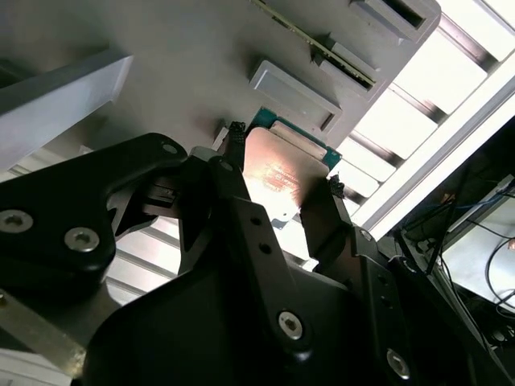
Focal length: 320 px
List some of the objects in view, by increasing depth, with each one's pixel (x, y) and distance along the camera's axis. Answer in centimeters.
black cable: [450, 215], 106.0 cm
black cable: [409, 223], 123.4 cm

